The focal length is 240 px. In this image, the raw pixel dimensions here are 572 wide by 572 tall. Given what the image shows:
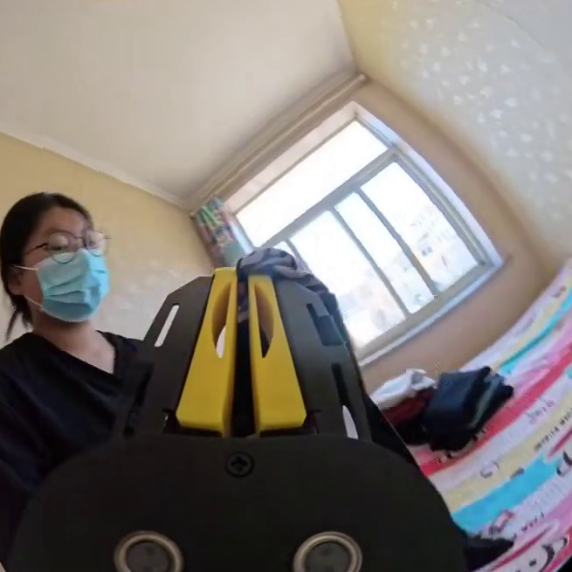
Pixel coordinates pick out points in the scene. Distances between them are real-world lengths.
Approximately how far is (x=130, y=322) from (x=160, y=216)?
1.112 m

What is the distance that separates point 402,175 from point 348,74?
107.2cm

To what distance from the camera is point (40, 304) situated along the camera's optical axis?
0.238 metres

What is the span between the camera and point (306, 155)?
7.309ft

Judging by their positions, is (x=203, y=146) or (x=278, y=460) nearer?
(x=278, y=460)

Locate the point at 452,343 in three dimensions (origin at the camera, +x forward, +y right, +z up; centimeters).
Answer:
(156.6, 122.5, -41.4)

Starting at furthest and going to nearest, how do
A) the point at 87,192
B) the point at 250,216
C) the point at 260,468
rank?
the point at 250,216
the point at 87,192
the point at 260,468

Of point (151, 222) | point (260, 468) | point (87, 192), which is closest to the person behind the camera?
point (260, 468)

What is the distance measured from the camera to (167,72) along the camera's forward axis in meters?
1.132

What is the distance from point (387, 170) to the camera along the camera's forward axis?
199.3 cm

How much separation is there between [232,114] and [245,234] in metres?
1.134

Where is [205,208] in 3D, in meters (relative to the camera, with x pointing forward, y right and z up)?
(2.214, -0.766, 0.760)

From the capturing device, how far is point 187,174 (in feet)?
6.661

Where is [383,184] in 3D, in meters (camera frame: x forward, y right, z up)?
(2.003, 0.892, 0.871)

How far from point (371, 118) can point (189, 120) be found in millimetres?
1570

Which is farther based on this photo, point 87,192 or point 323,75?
point 323,75

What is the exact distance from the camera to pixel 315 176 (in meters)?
2.202

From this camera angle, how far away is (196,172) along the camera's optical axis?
6.798 feet

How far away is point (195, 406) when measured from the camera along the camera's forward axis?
0.059m

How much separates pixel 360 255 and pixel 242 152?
4.746ft

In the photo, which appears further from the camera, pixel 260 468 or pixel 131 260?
pixel 131 260

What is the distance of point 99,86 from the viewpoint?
92.5cm

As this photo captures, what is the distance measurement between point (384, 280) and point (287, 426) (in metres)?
2.054
